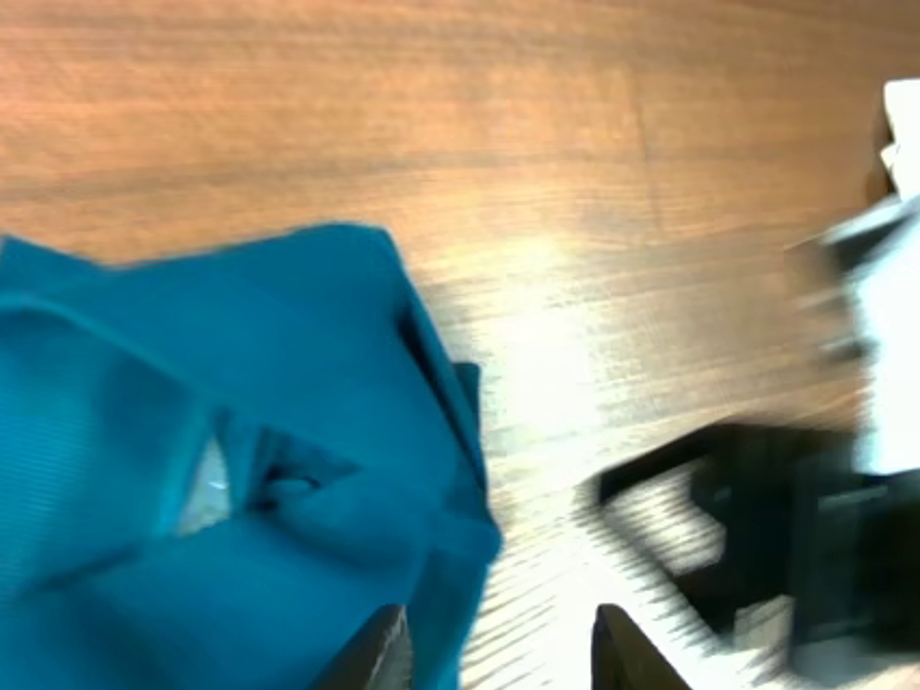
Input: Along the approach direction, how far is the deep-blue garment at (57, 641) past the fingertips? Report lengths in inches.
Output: 3.9 inches or so.
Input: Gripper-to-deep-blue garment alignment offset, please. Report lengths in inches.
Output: Just 5.9 inches left and 4.1 inches down.
